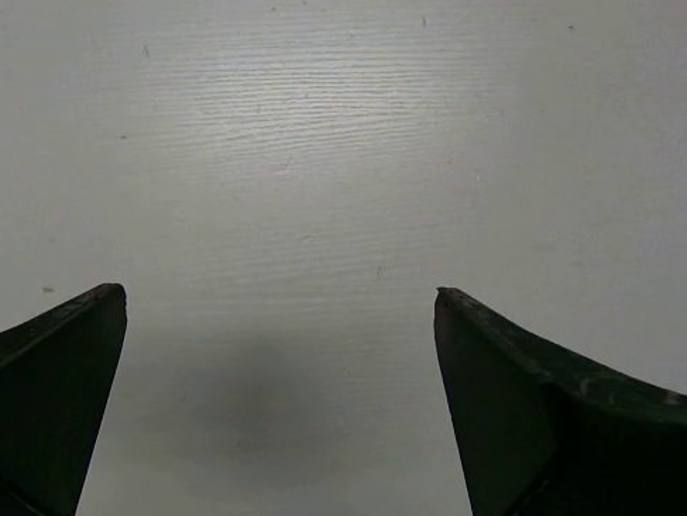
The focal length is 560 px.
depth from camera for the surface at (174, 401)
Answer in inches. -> 13.1 in
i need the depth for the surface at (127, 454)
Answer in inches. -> 13.1 in
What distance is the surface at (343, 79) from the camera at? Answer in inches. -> 12.9 in
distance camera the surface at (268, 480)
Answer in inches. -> 13.6 in
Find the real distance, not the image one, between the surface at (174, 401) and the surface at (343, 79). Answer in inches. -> 8.7 in
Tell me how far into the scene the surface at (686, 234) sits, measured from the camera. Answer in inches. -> 14.2 in
